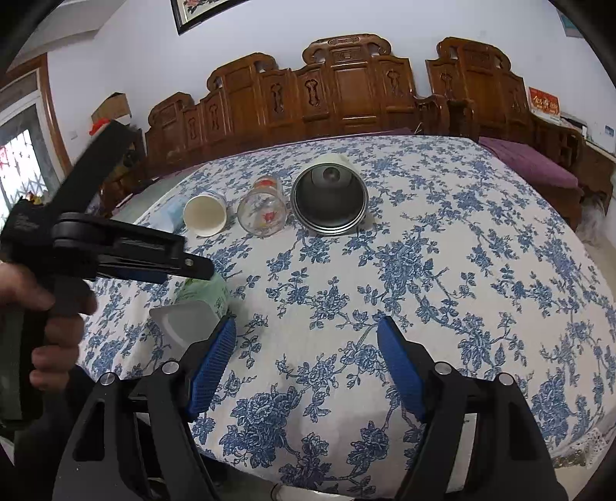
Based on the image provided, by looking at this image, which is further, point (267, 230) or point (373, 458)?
point (267, 230)

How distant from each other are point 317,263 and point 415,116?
125.5 cm

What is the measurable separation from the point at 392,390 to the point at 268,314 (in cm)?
13.1

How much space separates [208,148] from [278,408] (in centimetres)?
176.4

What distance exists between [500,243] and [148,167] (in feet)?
7.80

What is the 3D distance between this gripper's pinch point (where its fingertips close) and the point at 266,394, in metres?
0.08

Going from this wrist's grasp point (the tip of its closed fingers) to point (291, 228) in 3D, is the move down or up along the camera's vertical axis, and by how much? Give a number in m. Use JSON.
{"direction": "up", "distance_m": 0.080}

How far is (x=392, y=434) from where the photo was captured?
4.57 inches

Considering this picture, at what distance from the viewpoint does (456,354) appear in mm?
146

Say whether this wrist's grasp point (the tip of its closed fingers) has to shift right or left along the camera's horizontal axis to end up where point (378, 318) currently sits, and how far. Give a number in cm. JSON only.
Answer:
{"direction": "right", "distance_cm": 6.0}

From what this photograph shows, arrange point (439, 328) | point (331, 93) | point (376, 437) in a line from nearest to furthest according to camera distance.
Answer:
point (376, 437) < point (439, 328) < point (331, 93)

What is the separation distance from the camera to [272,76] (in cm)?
114.7

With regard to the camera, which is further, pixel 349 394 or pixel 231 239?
pixel 231 239

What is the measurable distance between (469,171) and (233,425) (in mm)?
546

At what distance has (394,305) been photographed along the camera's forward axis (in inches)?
7.76

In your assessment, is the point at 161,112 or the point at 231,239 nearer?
the point at 231,239

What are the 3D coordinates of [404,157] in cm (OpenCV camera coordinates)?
(22.5, -23.7, 47.7)

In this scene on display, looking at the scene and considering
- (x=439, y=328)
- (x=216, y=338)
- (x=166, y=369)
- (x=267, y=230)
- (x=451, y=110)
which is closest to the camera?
(x=166, y=369)

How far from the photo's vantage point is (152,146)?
1592mm

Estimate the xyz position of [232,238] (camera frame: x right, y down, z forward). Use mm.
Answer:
(-110, -31, 340)

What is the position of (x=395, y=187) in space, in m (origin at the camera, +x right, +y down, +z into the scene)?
(0.148, -0.122, 0.367)

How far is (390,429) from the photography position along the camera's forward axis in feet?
0.39

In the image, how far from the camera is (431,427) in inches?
1.89

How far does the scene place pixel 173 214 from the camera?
0.40 m

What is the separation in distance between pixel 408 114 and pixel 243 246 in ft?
4.19

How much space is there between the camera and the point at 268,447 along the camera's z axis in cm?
12.4

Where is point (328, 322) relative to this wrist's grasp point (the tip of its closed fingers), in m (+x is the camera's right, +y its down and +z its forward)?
(0.018, 0.018, 0.070)
